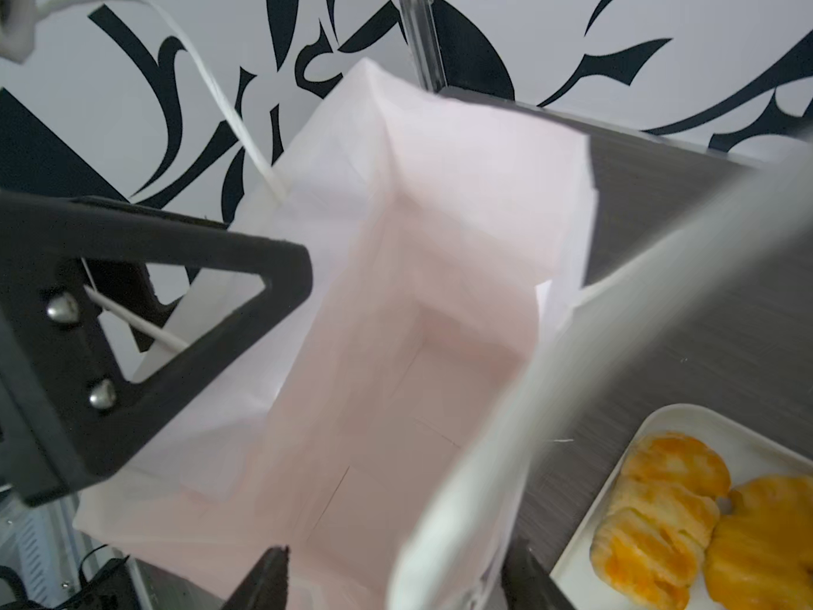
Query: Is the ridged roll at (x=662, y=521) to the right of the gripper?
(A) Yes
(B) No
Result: A
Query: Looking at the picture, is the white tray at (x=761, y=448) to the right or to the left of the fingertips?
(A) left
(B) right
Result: B
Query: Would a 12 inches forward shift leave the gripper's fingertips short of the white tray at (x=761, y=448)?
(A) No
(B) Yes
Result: A
